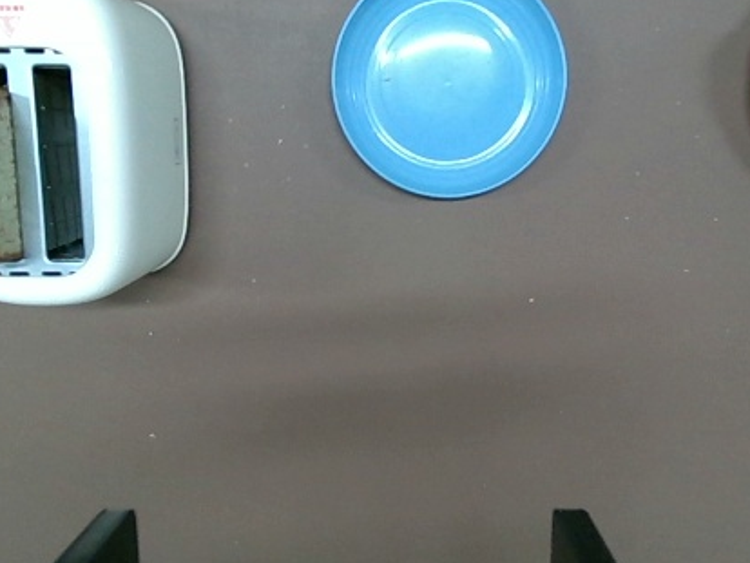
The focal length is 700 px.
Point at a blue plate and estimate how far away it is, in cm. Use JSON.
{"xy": [448, 57], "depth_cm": 60.5}
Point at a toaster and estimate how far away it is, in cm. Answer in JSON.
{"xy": [86, 60], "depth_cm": 45.1}
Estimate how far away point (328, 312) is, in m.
0.651
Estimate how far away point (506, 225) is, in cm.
64.1
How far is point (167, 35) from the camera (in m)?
0.566
